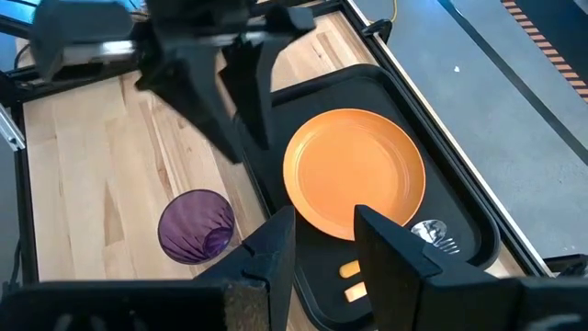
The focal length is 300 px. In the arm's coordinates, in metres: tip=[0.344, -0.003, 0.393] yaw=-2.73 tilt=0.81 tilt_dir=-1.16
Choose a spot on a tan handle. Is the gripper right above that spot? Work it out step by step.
Tan handle: at (350, 269)
Going straight down, the gripper lands at: (306, 289)
Error right in the image ≈ 0.072 m
Error up in the image ≈ 0.030 m
Image right, in the arm's axes = (cos(yaw), sin(yaw)) = (cos(-2.73), sin(-2.73)) = (-0.916, -0.400)
Image up, in the arm's axes = (-sin(yaw), cos(yaw)) = (0.400, -0.916)
Move = error right × image right + error up × image up = 0.072 × (-0.916, -0.400) + 0.030 × (0.400, -0.916) = (-0.054, -0.056) m
New position = tip + move = (0.344, -0.003) + (-0.054, -0.056) = (0.290, -0.059) m
Length of the move = √((-0.054)² + (-0.056)²) = 0.078 m
Lined up (within 0.02 m)? 0.078 ≥ 0.02, so no
